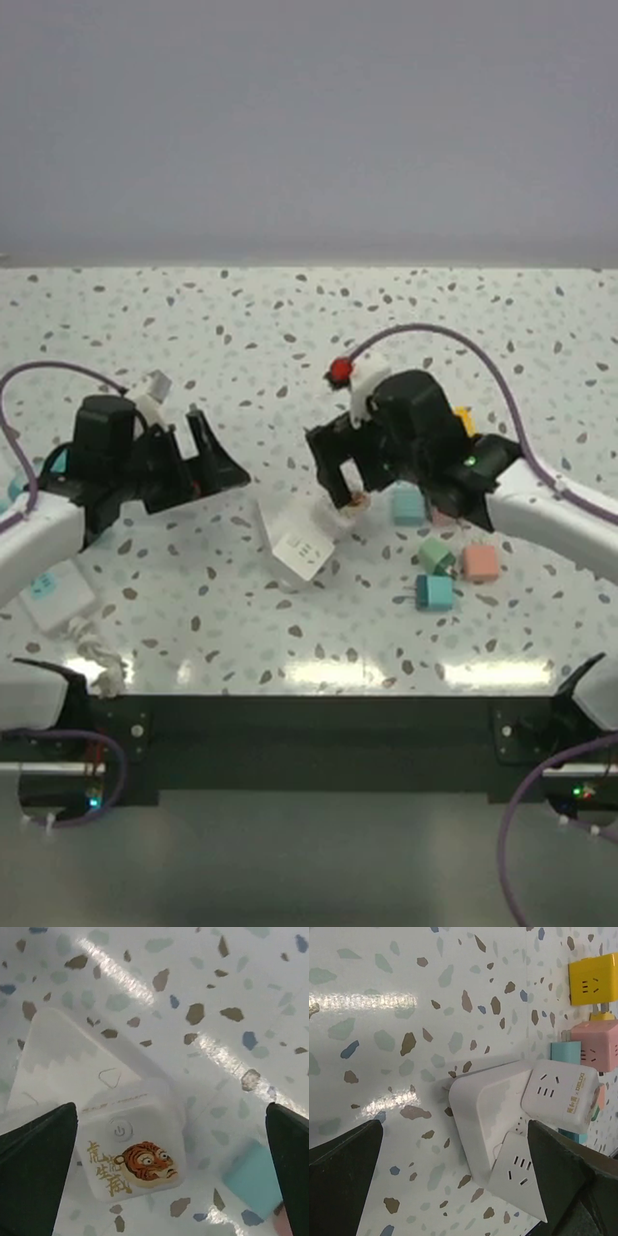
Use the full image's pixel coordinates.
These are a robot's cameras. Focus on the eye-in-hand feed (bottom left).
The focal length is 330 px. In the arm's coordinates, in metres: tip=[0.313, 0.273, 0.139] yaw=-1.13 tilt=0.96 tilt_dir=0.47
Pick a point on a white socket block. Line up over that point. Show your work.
White socket block: at (59, 1059)
Going straight down, the gripper lands at: (174, 1109)
Gap right in the image ≈ -0.084 m
Gap up in the image ≈ 0.034 m
Image right, in the arm's axes = (cos(yaw), sin(yaw)) = (cos(-1.13), sin(-1.13)) = (0.427, -0.904)
Image up, in the arm's axes = (-sin(yaw), cos(yaw)) = (0.904, 0.427)
Move = gap right * image right + gap up * image up = -0.084 * (0.427, -0.904) + 0.034 * (0.904, 0.427) = (-0.005, 0.090) m
Goal = tip + move = (0.313, 0.273) + (-0.005, 0.090) = (0.308, 0.363) m
Length of the move = sqrt((-0.005)^2 + 0.090^2) = 0.090 m
Lined up already (within 0.02 m)? 0.090 >= 0.02, so no
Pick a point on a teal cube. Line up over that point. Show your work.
Teal cube: at (254, 1180)
Going straight down, the gripper lands at: (174, 1109)
Gap right in the image ≈ 0.056 m
Gap up in the image ≈ -0.054 m
Image right, in the arm's axes = (cos(yaw), sin(yaw)) = (cos(-1.13), sin(-1.13)) = (0.427, -0.904)
Image up, in the arm's axes = (-sin(yaw), cos(yaw)) = (0.904, 0.427)
Move = gap right * image right + gap up * image up = 0.056 * (0.427, -0.904) + (-0.054) * (0.904, 0.427) = (-0.025, -0.074) m
Goal = tip + move = (0.313, 0.273) + (-0.025, -0.074) = (0.288, 0.199) m
Length of the move = sqrt((-0.025)^2 + (-0.074)^2) = 0.078 m
Lined up already (within 0.02 m)? 0.078 >= 0.02, so no
